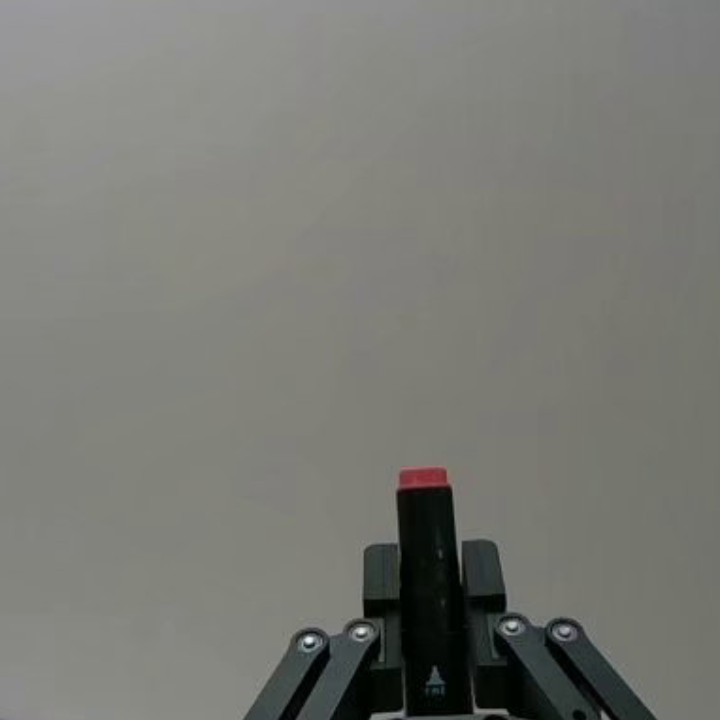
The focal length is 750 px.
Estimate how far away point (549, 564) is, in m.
0.36
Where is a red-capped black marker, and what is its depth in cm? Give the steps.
Position in the image: (430, 585)
Edge pixels: (400, 593), (460, 589)
Size in pixels = sqrt((460 - 400)^2 + (593 - 589)^2) = 60 px
Real size ≈ 1.2 cm
Depth = focal length * real size / size in pixels = 750 * 1.2 / 60 = 15.0 cm
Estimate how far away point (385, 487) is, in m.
0.39
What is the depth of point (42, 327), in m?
0.46
